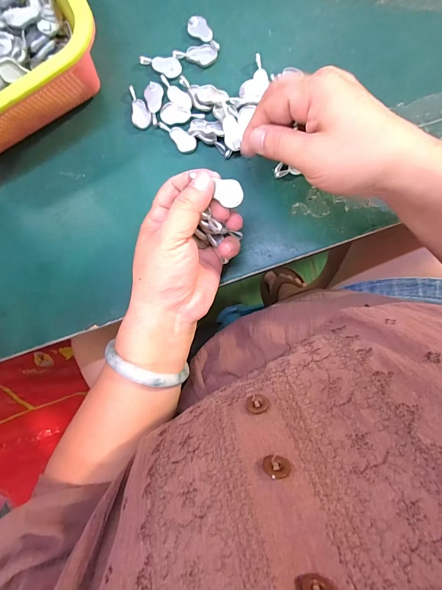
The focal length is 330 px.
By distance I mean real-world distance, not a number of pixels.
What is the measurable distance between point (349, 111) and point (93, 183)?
9.49 inches

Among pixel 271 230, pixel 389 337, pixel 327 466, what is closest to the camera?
pixel 327 466

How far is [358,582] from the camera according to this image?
0.12 m

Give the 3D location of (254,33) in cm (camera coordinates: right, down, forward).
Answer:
(3.1, -24.3, 30.3)

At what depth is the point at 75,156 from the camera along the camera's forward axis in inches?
12.69

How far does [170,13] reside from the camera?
0.32m

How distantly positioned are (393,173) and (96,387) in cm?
25.0

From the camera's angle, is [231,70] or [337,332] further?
[231,70]

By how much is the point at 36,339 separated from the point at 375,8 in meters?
0.44

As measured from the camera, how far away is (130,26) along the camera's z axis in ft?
1.05

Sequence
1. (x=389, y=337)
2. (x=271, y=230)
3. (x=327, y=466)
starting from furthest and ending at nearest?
(x=271, y=230)
(x=389, y=337)
(x=327, y=466)

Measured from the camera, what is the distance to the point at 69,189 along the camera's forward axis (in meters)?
0.33

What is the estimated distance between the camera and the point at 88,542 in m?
0.18

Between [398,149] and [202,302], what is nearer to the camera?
[398,149]

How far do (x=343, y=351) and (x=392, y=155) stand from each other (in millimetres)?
114

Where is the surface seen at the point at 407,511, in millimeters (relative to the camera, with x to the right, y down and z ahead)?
(73, 85, 129)

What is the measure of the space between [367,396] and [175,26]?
0.36 metres

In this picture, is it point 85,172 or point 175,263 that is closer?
point 175,263

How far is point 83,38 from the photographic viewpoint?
252mm

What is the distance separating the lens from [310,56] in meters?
0.30

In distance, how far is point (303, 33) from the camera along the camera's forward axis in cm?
29.8

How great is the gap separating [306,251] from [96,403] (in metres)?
0.21

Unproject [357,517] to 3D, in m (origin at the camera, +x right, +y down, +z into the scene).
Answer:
(0.056, 0.090, 0.133)
